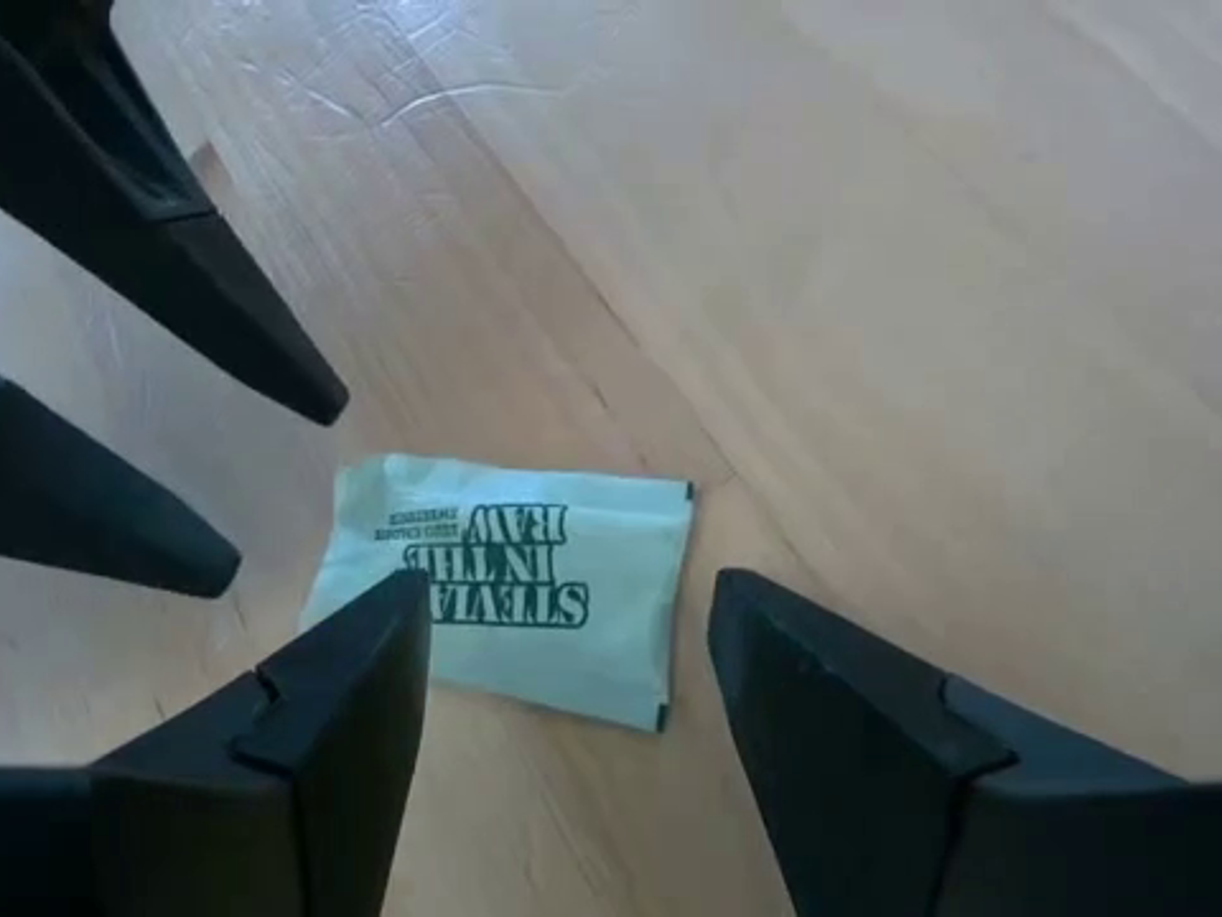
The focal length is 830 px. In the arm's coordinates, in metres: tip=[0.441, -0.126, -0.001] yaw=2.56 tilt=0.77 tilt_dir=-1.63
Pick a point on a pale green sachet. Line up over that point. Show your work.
Pale green sachet: at (502, 584)
Spot straight below the gripper: (583, 610)
Offset right in the image ~ -0.011 m
Offset up in the image ~ 0.005 m
Image right, in the arm's axes = (cos(yaw), sin(yaw)) = (cos(2.56), sin(2.56)) = (-0.836, 0.549)
Image up, in the arm's axes = (-sin(yaw), cos(yaw)) = (-0.549, -0.836)
Move = offset right * image right + offset up * image up = -0.011 * (-0.836, 0.549) + 0.005 * (-0.549, -0.836) = (0.006, -0.010) m
New position = tip + move = (0.441, -0.126) + (0.006, -0.010) = (0.447, -0.136) m
Distance to move = sqrt(0.006**2 + (-0.010)**2) = 0.012 m
Lined up already (within 0.02 m)? 0.012 < 0.02, so yes
